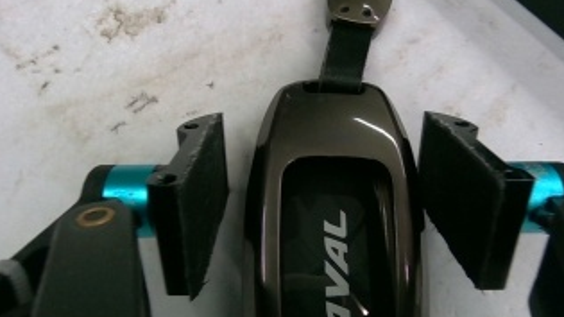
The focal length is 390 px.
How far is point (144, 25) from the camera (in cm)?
12.5
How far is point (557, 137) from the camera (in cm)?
11.3
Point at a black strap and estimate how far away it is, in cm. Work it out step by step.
Position in the image: (348, 45)
Endpoints: (326, 55), (364, 64)
Apparent size = √((364 - 326)² + (64 - 55)²) = 39 px
Physical size ≈ 1.1 cm
Depth = focal length × physical size / apparent size = 390 × 1.1 / 39 = 11.0 cm
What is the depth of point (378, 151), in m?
0.09
